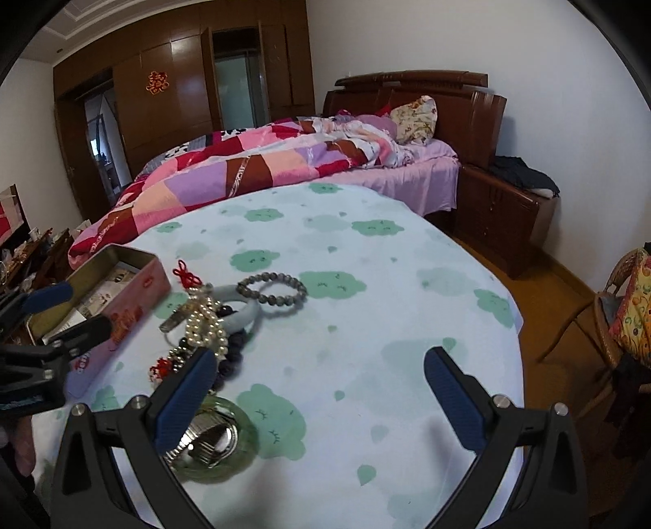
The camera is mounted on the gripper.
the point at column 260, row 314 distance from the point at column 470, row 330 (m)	0.191
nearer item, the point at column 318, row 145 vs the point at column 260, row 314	point at column 260, row 314
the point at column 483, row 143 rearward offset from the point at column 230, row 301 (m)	0.763
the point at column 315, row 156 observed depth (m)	1.008
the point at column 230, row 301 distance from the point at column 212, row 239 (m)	0.150
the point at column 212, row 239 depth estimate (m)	0.353
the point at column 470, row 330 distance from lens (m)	0.180
